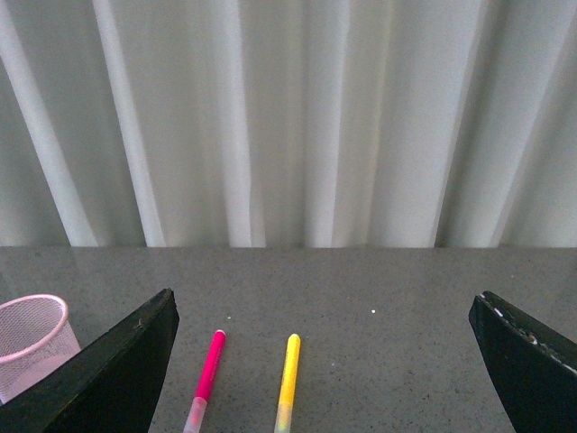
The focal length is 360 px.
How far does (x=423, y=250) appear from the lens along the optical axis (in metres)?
0.635

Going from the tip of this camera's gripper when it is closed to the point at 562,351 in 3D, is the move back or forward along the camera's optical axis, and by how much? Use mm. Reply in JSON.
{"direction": "back", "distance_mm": 28}

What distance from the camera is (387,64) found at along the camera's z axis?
515 millimetres

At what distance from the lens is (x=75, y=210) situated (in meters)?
0.610

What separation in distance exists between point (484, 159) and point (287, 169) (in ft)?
1.039

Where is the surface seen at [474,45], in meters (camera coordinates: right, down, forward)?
(0.241, -0.228, 0.462)

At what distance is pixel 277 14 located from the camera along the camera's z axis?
1.579 feet

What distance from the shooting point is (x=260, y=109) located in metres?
0.537

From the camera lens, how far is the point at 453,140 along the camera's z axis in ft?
1.761

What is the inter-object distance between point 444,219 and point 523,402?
618mm

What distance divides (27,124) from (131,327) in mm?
595

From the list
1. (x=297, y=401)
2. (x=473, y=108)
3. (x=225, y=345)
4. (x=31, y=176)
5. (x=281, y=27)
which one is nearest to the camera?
(x=297, y=401)

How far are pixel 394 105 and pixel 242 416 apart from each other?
466 millimetres

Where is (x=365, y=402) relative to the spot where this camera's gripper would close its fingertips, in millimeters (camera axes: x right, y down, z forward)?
(74, 170, 278)

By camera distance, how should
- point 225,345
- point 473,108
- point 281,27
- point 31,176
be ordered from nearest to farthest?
point 225,345
point 281,27
point 473,108
point 31,176

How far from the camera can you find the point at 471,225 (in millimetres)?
625

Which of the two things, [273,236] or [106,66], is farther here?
[273,236]

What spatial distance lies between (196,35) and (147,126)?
14.9 centimetres

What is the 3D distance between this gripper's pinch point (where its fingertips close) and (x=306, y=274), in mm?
481

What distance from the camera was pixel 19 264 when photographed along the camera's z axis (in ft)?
1.968

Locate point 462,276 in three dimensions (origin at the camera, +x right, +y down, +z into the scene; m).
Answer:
(0.276, 0.088, 0.569)

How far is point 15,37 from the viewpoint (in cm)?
46.2

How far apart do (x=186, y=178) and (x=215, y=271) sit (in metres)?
0.166

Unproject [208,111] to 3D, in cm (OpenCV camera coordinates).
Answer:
(-12.6, -17.2, 56.3)

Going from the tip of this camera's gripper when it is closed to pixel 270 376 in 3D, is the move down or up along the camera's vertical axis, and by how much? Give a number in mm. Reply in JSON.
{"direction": "down", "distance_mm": 155}

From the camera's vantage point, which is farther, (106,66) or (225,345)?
(106,66)

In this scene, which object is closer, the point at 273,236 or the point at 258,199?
the point at 258,199
